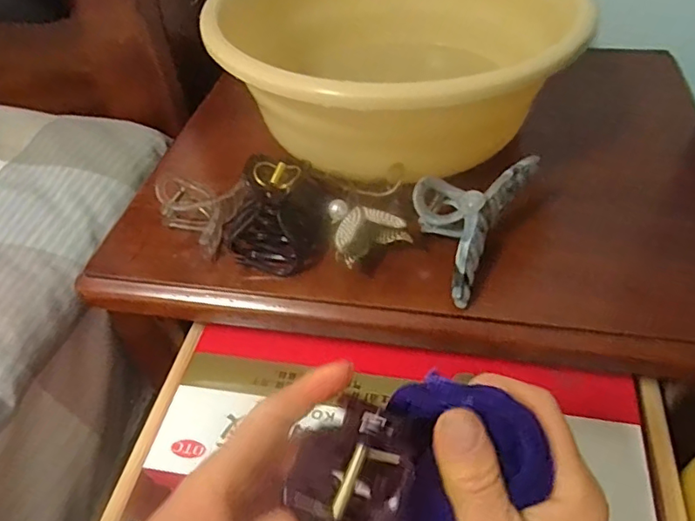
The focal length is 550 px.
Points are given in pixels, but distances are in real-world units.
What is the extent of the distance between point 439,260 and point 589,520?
0.220 meters

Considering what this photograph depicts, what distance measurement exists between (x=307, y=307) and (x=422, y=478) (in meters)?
0.190

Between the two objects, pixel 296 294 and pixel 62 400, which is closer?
pixel 296 294

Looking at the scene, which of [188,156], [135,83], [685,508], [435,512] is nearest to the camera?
[435,512]

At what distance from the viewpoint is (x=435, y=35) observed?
1.773 ft

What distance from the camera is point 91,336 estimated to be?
18.42 inches

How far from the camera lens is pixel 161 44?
580 millimetres

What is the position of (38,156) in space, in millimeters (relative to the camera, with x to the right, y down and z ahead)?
(-313, -106, 559)

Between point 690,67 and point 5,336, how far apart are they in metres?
0.704

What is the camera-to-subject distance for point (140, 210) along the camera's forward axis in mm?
448

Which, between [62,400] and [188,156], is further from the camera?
[188,156]

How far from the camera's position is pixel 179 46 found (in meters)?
0.583

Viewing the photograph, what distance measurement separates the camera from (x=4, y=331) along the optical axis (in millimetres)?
415

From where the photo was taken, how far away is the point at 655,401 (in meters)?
0.399

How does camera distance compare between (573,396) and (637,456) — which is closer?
(637,456)

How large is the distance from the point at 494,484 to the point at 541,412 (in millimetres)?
38

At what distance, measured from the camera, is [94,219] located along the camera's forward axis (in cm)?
50.4

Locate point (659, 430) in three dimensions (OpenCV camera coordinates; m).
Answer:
(0.222, 0.121, 0.383)

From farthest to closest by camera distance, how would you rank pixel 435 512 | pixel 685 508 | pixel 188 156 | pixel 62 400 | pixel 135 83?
pixel 135 83 > pixel 188 156 > pixel 62 400 > pixel 685 508 > pixel 435 512

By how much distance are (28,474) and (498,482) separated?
383 millimetres

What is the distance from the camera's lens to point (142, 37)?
0.578 m

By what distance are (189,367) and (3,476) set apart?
15.2 cm

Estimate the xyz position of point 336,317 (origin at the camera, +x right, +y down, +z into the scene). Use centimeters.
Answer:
(-0.8, 3.9, 37.5)
